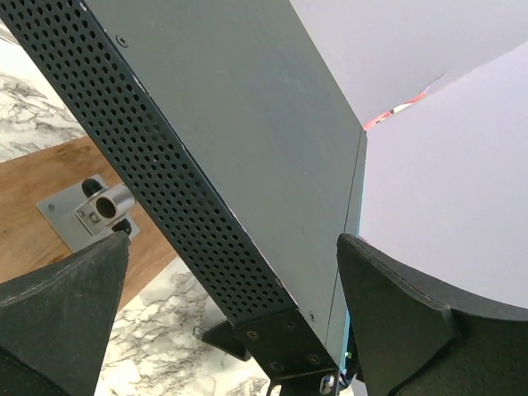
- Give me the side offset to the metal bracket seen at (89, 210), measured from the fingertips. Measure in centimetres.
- That's 19.1 centimetres left.
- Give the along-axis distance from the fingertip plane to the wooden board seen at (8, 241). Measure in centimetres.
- Estimated 11.9 centimetres.
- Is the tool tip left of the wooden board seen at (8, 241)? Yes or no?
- No.
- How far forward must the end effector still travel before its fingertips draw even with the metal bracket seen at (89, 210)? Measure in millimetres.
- 185 millimetres forward.
